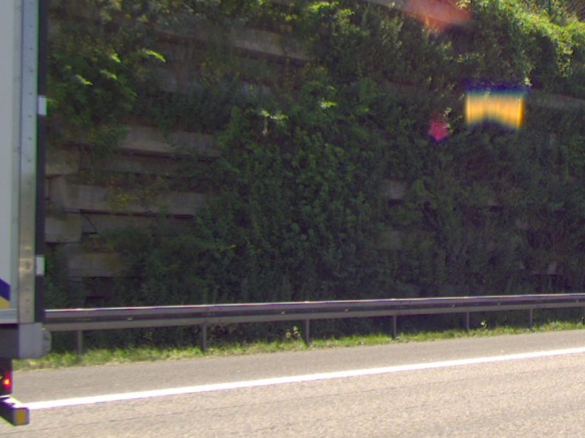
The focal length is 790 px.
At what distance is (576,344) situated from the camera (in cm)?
1344

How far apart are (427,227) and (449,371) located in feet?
32.5

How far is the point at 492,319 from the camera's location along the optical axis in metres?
18.8

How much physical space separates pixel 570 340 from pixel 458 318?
14.8ft

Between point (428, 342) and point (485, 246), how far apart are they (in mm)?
6813

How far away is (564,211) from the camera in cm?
2241

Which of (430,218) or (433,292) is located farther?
(430,218)

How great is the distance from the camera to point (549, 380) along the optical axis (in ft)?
30.4

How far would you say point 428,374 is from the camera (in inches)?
396

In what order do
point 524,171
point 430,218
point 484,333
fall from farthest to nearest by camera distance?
point 524,171 > point 430,218 > point 484,333

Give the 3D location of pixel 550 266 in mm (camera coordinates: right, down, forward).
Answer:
(7472, 1316, 21907)

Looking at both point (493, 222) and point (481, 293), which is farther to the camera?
point (493, 222)

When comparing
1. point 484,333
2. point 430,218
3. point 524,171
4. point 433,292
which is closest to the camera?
point 484,333

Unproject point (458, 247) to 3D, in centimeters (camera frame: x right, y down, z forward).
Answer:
(433, 70, 1995)

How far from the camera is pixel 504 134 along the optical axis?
20.6m

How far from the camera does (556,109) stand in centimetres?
2259

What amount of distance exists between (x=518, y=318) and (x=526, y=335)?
465 cm

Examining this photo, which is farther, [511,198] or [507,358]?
[511,198]

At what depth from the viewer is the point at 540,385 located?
8865mm

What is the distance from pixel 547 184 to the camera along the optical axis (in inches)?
873

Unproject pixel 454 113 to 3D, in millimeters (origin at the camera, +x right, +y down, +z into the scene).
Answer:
(4346, -2721, 20688)

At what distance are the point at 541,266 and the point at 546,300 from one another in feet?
15.5

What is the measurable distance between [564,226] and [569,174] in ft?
5.38
